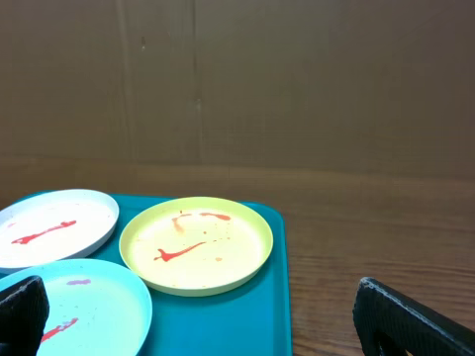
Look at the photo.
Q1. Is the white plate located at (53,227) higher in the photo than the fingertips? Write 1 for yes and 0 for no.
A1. 1

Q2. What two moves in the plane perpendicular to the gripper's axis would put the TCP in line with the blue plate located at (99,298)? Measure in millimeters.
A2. left by 103; down by 178

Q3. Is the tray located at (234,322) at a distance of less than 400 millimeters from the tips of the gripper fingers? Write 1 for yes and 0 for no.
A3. 1

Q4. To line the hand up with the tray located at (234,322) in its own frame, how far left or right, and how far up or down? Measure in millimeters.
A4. right by 32; down by 177

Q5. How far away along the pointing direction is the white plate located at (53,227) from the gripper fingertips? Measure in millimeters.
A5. 309

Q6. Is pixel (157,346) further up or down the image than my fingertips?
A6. down

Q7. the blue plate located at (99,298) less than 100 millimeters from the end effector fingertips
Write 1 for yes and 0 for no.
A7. 0

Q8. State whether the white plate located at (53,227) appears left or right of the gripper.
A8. left

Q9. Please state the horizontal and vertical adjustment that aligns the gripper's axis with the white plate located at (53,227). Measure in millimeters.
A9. left by 208; down by 183

